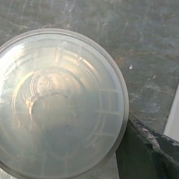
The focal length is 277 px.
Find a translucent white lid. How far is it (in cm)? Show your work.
Location: (52, 104)
Opposite edges: (7, 41), (91, 170)
Apparent size = √((91 − 7)² + (170 − 41)²) = 154 px
Actual size ≈ 6.7 cm
Distance from the camera = focal length × actual size ÷ apparent size = 277 × 6.7 ÷ 154 = 12.1 cm
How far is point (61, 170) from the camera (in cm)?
11.7
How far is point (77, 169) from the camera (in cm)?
11.7
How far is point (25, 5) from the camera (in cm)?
38.1
